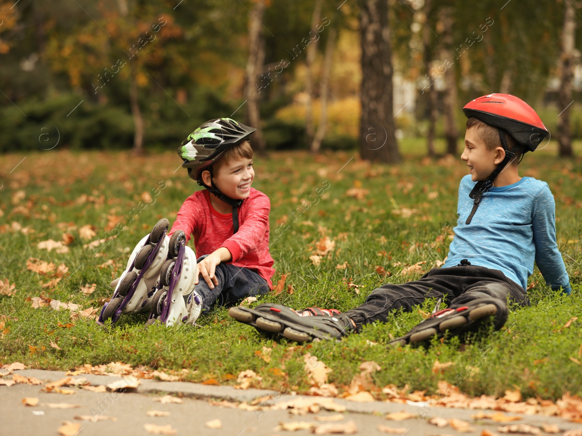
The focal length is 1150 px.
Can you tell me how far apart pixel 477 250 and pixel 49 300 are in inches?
127

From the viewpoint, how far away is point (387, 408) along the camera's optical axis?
4801 mm

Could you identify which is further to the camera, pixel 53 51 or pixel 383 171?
pixel 53 51

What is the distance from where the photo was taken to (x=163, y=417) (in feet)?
15.7

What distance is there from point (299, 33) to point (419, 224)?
39.7m

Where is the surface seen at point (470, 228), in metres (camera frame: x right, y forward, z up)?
(1.05, 6.77, -0.06)

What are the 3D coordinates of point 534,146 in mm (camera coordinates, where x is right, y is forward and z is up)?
(1377, 6519, 404)

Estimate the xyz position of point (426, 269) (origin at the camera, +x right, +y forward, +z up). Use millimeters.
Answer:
(987, 8390, -375)

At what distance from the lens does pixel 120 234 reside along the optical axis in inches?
452

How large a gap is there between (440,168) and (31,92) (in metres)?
38.9

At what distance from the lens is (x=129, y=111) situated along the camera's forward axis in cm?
4309

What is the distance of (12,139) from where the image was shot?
130 ft

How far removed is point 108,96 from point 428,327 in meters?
38.7

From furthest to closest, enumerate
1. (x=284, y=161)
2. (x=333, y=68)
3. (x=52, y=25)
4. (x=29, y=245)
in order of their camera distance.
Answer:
1. (x=333, y=68)
2. (x=52, y=25)
3. (x=284, y=161)
4. (x=29, y=245)

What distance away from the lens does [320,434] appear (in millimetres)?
4430

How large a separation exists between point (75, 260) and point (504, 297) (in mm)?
4742

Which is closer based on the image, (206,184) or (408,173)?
(206,184)

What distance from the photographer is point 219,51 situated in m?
45.7

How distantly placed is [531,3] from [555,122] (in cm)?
3061

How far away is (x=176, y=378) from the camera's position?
5.57m

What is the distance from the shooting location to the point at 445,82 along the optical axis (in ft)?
107

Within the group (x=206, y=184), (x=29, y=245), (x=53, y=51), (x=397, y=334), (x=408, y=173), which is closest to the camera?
(x=397, y=334)
